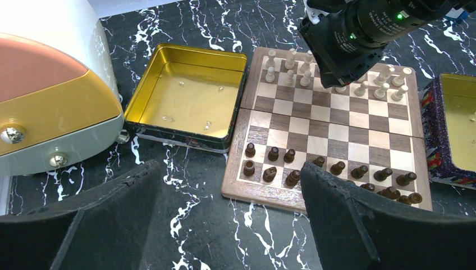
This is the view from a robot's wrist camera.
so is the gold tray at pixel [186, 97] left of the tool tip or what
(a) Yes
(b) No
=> (a)
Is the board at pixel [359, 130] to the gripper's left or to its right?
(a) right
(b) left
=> (a)
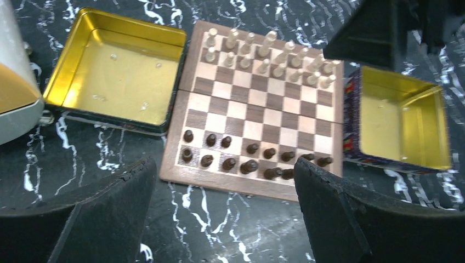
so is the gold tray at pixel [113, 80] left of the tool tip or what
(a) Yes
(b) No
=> (a)
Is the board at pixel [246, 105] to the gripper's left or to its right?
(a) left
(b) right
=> (b)
